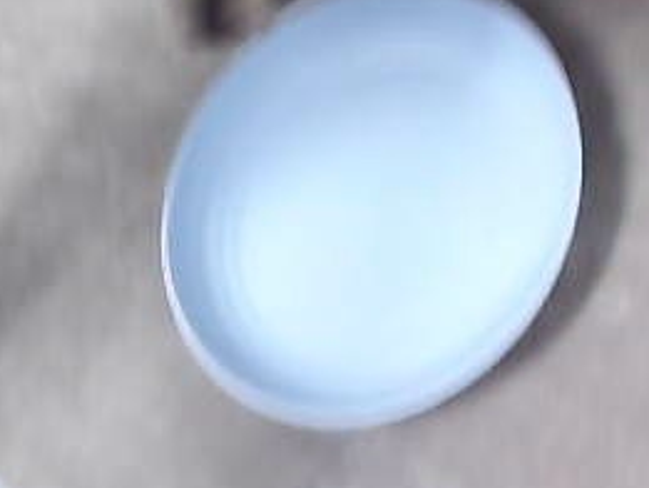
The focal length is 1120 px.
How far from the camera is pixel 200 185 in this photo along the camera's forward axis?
545 millimetres

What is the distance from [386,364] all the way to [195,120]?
0.15 m

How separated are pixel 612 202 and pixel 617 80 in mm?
56

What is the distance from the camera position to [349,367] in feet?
1.61

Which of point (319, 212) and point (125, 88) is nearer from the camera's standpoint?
point (319, 212)

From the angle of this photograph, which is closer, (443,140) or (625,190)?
(625,190)

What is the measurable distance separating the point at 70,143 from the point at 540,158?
0.849 feet

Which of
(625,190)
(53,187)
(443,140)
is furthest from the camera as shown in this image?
(53,187)

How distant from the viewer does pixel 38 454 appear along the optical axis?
0.56m

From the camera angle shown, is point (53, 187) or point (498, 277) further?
point (53, 187)

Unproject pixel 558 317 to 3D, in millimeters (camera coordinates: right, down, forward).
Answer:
(97, 30, 459)

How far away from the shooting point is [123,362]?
1.815 feet

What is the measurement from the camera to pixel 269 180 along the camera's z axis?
0.54 m

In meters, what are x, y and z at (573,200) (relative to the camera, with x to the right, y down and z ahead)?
(0.100, -0.018, 0.449)

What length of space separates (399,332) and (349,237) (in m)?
0.05

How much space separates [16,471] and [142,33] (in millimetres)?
232

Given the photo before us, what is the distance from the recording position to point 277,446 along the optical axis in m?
0.50

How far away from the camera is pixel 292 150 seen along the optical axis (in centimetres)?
54.4

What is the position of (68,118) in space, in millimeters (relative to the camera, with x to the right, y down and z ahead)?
(-131, -63, 621)

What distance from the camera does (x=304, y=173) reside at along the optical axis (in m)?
0.54

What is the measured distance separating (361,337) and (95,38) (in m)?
0.24

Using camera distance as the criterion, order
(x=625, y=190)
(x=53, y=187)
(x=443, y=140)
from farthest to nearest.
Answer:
(x=53, y=187) > (x=443, y=140) > (x=625, y=190)

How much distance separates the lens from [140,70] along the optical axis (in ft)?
2.00
